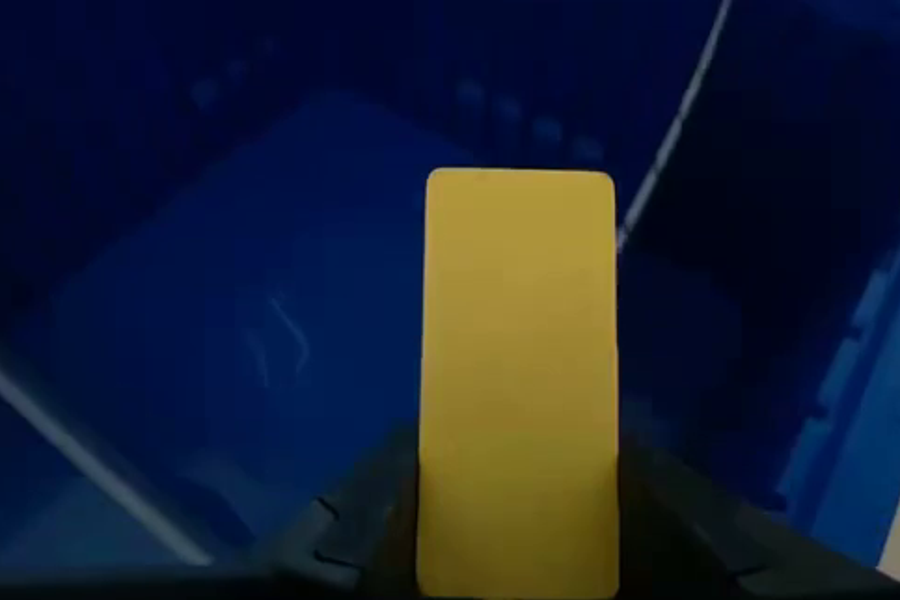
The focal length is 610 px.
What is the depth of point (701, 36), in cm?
31.7
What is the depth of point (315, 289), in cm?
41.6
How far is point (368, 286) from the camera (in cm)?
42.2
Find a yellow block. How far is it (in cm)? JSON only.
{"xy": [520, 354], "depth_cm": 9.2}
